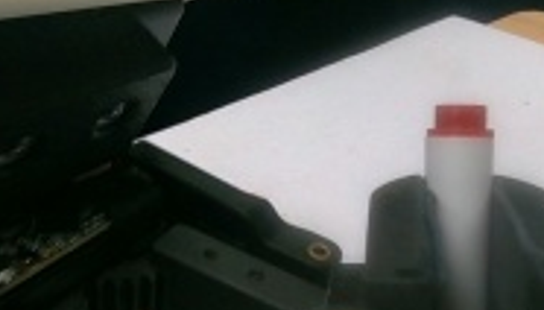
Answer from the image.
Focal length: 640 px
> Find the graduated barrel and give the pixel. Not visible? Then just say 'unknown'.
unknown
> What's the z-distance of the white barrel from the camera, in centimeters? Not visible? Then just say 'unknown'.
10.6 centimeters
